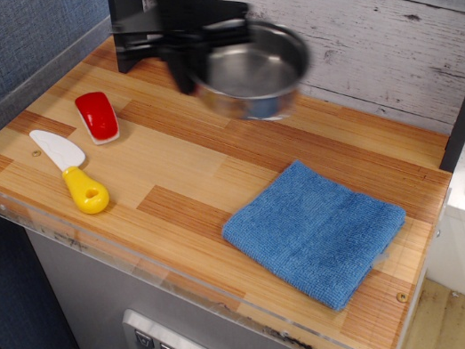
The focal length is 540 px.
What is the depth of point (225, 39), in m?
0.407
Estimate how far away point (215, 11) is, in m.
0.394
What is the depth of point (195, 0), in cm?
38.0
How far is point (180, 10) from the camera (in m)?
0.377
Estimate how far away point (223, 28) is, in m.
0.409
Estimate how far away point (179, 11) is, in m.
0.378
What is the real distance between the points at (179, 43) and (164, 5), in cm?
3.9
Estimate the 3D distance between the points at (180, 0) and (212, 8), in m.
0.033
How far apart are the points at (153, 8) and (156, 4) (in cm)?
3.7
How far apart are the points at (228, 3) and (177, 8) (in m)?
0.043
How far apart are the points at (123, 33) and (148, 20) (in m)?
0.021
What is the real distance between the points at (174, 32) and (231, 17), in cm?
4.2
